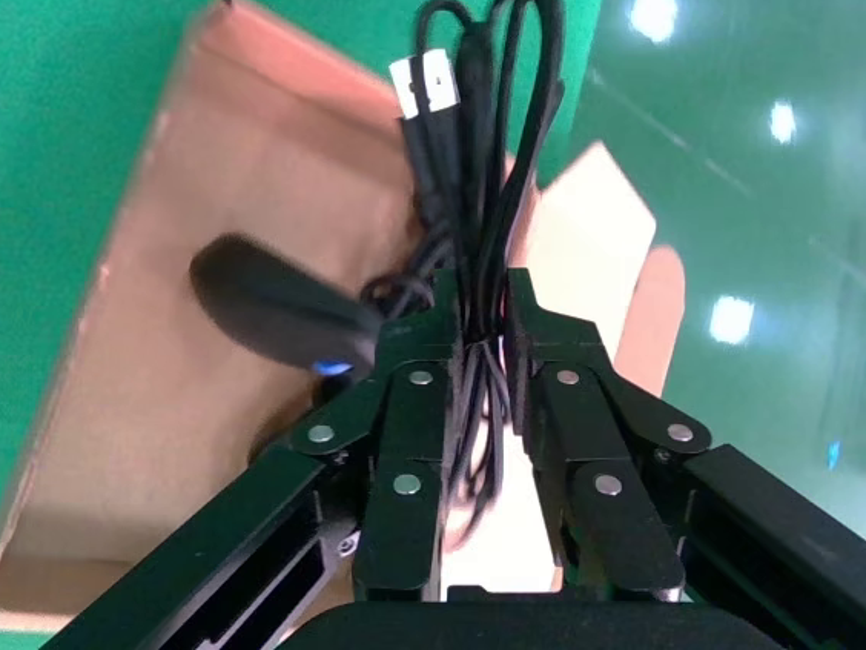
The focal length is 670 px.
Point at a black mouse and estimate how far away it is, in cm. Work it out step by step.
Position in the image: (278, 305)
Edge pixels: (258, 354), (305, 273)
Apparent size = sqrt((305 - 258)^2 + (354 - 273)^2) = 94 px
Real size ≈ 4.3 cm
Distance from the camera = focal length * real size / apparent size = 670 * 4.3 / 94 = 30.6 cm
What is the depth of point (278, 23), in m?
0.28
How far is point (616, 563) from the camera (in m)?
0.08
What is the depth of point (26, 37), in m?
0.26
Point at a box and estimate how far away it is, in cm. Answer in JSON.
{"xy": [160, 437], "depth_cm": 30.0}
